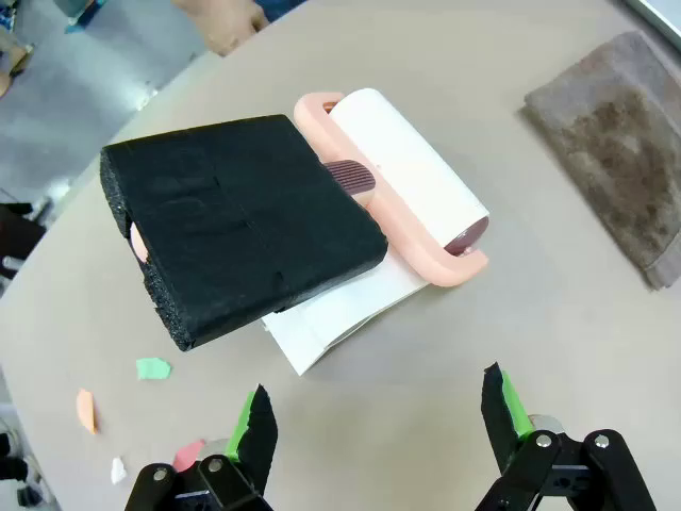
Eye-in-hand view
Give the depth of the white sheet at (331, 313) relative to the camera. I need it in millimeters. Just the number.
170
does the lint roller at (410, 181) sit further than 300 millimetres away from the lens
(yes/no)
no
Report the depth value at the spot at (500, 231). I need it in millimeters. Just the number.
231
